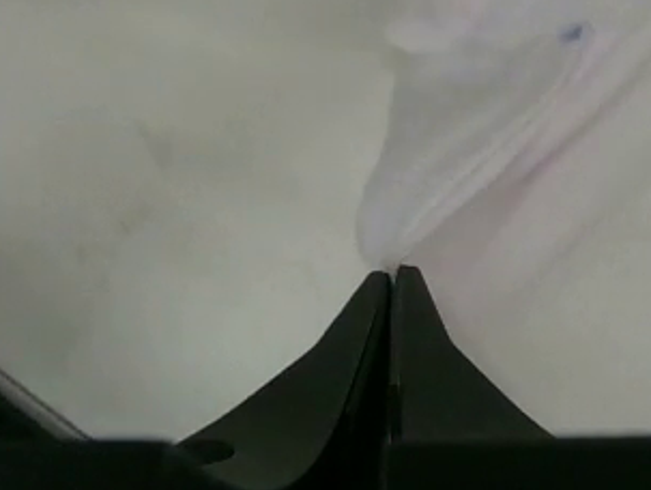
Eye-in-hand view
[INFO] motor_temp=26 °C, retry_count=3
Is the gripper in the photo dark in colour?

Yes, the gripper is dark, close to black.

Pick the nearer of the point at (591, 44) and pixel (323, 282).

point at (591, 44)

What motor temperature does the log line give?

The log line gives a motor temperature of 26 °C.

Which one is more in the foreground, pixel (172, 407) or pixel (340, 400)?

pixel (340, 400)

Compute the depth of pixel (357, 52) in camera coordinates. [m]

0.412

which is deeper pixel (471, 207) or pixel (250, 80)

pixel (250, 80)

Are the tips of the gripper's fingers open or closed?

The tips of the fingers are closed together.

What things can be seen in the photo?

A dark two-fingered gripper, a thin whitish piece of material and a pale surface are in view.

